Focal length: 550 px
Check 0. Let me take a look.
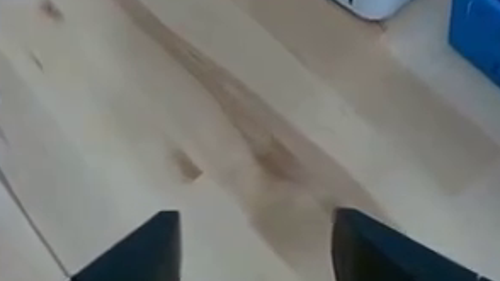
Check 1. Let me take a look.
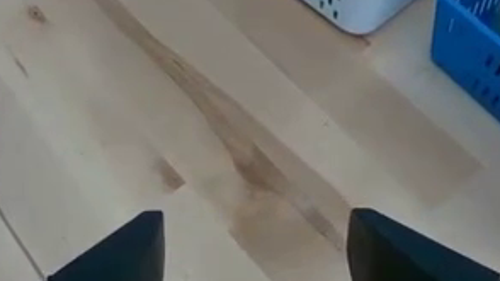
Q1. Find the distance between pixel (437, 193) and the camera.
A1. about 0.298m

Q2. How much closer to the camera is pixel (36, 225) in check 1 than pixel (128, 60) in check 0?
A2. 0.051m

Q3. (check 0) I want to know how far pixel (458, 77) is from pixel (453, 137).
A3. about 0.040m

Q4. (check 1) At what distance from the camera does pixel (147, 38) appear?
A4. about 0.341m

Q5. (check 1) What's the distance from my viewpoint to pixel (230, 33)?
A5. about 0.345m

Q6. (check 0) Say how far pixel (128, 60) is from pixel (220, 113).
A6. about 0.067m

